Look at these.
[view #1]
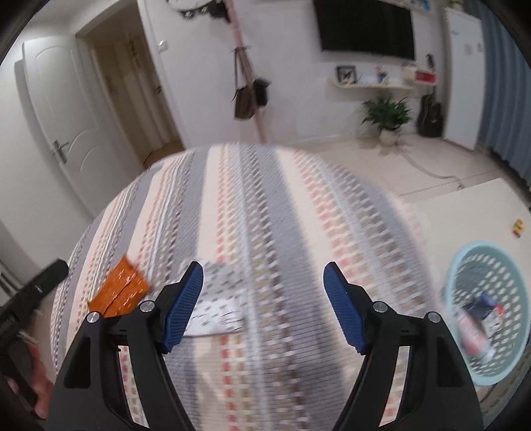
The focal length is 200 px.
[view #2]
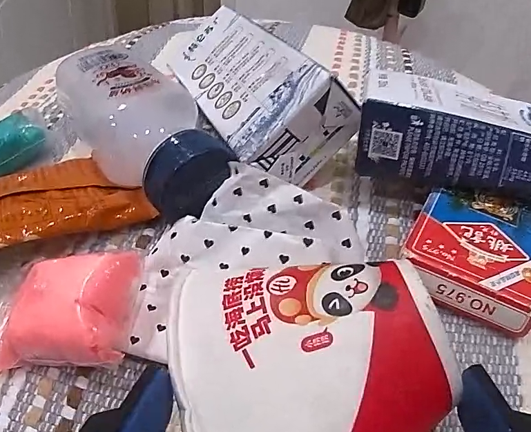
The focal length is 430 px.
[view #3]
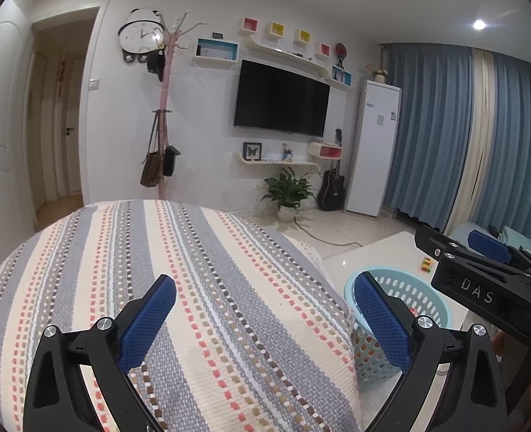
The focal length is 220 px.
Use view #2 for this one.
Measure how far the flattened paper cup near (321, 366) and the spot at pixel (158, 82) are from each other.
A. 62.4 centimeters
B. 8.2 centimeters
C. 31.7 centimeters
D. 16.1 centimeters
D.
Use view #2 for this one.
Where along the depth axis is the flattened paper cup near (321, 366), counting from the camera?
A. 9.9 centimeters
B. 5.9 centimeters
A.
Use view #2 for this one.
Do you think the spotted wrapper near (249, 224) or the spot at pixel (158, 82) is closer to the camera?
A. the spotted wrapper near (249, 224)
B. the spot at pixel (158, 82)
A.
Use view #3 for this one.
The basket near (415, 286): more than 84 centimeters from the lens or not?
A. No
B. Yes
A.
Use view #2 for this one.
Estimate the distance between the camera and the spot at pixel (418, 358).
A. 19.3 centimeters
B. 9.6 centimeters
B.
